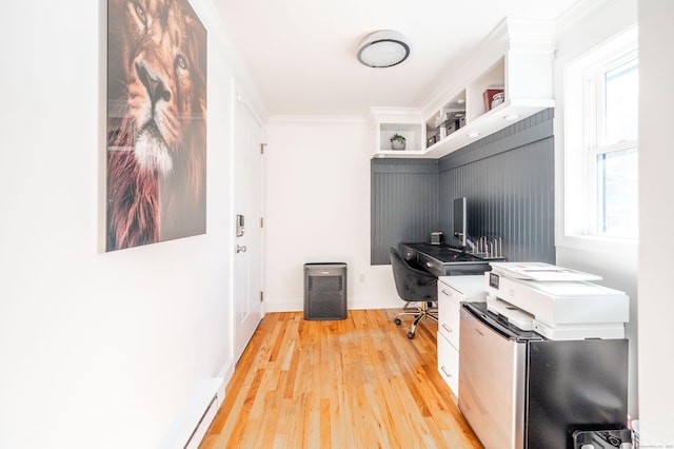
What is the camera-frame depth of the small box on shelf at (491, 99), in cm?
223.0
